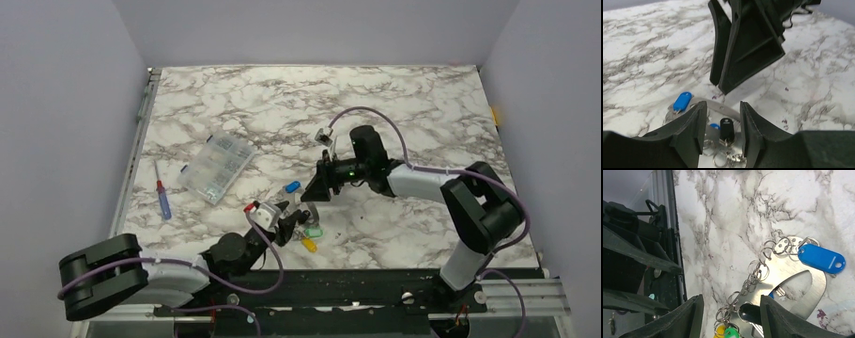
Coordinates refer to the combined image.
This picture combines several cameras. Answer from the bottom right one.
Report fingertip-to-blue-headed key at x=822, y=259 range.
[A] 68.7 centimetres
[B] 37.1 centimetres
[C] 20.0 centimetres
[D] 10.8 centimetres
D
